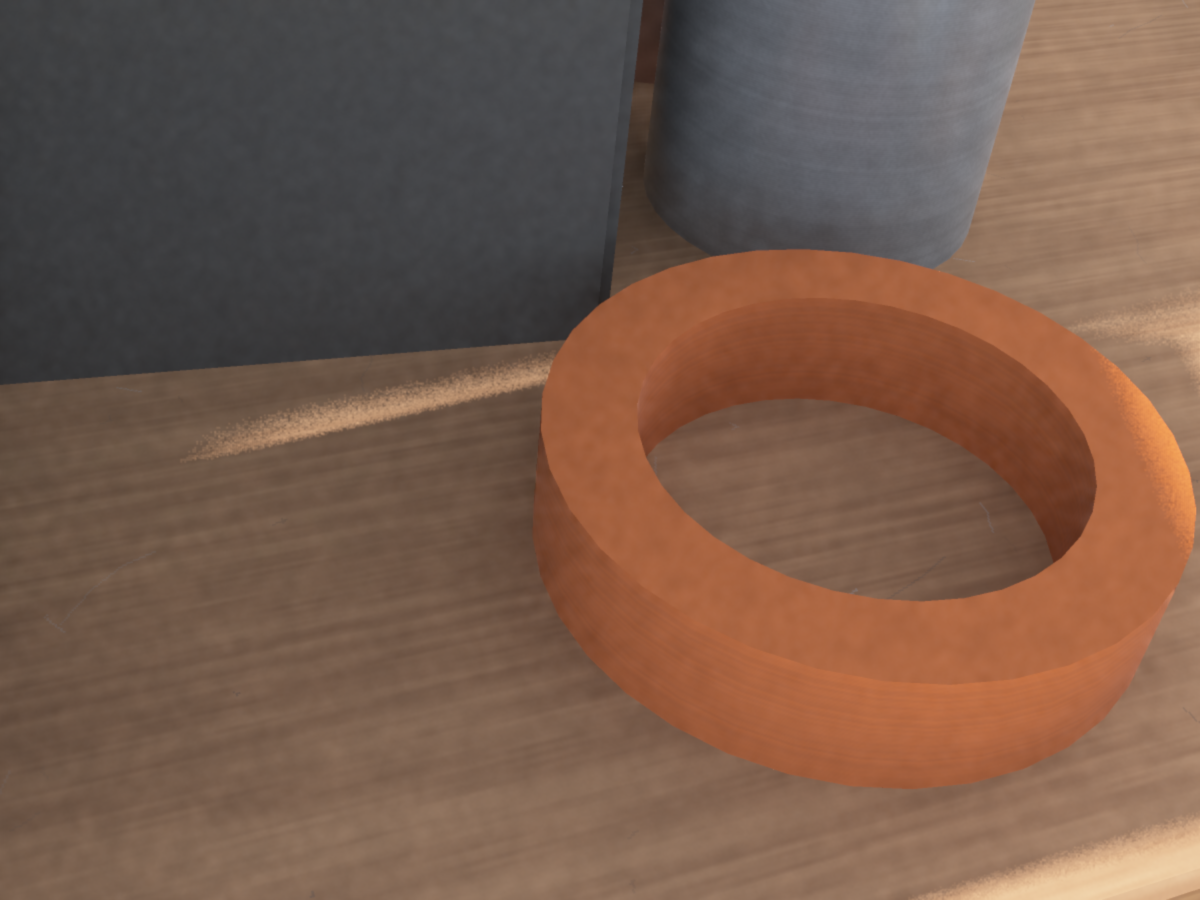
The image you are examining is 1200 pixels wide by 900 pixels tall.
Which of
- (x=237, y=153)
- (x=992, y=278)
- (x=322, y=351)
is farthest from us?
(x=992, y=278)

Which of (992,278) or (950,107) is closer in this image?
(950,107)

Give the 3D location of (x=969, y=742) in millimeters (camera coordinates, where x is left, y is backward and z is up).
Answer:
(-54, -224, -43)

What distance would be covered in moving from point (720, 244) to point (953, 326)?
6.7 centimetres

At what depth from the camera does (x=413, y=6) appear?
251 mm

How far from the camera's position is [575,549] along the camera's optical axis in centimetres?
23.6

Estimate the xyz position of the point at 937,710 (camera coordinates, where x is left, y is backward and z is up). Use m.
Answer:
(-0.048, -0.217, -0.037)

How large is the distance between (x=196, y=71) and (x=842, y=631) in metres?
0.137

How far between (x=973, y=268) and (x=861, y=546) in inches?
3.83

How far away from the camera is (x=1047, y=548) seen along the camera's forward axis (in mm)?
272

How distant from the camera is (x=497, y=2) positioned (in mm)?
254

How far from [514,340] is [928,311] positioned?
0.080 meters

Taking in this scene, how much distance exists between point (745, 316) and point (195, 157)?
10.0 cm

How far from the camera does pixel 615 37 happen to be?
0.866 feet

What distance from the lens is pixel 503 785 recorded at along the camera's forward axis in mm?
223

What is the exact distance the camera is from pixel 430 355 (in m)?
0.298

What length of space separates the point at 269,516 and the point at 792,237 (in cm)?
12.7

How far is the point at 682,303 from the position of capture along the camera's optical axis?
0.277m

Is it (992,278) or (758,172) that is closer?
(758,172)

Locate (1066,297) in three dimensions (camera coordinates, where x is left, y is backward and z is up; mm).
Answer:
(-101, -333, 33)

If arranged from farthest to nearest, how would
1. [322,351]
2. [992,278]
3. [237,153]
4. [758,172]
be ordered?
[992,278] → [758,172] → [322,351] → [237,153]

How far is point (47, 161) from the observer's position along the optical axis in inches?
9.99
